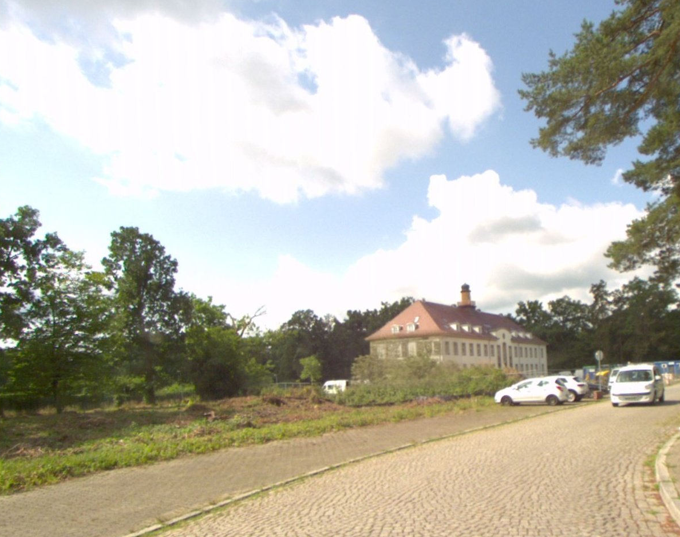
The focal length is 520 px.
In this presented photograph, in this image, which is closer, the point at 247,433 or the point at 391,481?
the point at 391,481

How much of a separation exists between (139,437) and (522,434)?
542 inches

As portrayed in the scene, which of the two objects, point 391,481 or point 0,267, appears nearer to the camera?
point 391,481

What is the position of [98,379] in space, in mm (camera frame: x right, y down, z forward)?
(-22298, 10799, 51556)

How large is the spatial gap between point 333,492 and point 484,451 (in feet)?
15.2

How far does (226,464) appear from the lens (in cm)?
1213

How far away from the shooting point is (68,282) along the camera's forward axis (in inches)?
1955

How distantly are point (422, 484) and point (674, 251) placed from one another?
24.0m

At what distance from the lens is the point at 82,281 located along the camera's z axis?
5321cm

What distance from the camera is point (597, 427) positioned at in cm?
1405

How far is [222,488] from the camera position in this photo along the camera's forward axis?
9310 mm

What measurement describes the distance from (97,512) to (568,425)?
43.7 feet

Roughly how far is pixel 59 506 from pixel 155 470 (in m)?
3.32

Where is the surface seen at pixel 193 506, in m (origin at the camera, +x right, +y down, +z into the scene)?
(-2.31, 3.77, 8.08)

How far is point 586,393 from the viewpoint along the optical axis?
88.9 feet

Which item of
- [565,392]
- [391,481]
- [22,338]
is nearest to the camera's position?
[391,481]

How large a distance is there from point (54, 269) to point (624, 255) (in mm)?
46237

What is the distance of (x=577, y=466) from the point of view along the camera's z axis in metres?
8.42

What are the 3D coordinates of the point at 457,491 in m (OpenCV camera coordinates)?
(1.77, 3.31, 7.19)

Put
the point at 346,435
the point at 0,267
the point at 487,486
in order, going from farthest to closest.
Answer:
1. the point at 0,267
2. the point at 346,435
3. the point at 487,486

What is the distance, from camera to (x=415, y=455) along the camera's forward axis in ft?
37.3

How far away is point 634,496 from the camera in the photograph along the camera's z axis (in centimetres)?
617
